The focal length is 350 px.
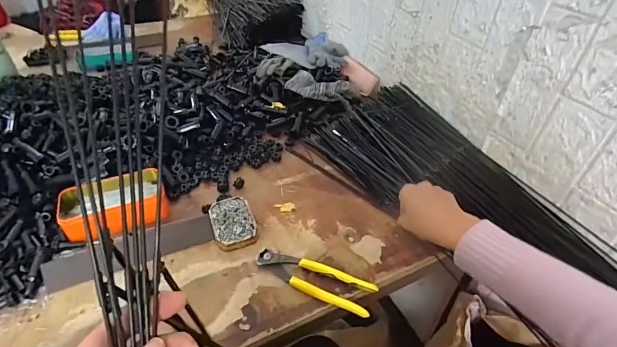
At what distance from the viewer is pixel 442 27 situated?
0.612 meters

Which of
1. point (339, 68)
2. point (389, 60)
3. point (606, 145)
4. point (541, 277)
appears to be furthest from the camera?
point (339, 68)

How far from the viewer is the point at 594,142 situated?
1.470ft

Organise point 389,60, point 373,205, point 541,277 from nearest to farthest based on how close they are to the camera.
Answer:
point 541,277 → point 373,205 → point 389,60

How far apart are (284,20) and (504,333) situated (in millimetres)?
936

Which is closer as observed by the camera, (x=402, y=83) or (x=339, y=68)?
(x=402, y=83)

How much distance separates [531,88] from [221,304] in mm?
518

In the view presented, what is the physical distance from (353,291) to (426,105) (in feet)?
1.309

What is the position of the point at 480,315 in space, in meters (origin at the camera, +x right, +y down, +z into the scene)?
(0.324, 0.267, 0.669)

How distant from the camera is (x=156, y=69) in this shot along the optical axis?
884 mm

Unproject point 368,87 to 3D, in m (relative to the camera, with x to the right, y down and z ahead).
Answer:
(0.134, -0.192, 0.789)

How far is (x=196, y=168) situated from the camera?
622 mm

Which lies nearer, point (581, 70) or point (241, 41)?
point (581, 70)

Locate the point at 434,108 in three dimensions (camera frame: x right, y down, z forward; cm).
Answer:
(24.0, -12.5, 67.7)

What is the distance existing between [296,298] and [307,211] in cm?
15.1

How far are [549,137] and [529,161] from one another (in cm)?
5.1

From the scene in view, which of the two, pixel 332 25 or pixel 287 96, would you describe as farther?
pixel 332 25

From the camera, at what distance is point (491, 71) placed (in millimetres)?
549

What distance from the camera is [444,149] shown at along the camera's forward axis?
1.997ft

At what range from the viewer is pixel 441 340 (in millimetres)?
654

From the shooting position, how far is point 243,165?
2.103 ft

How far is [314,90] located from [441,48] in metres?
0.256

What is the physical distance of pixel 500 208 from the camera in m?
0.515
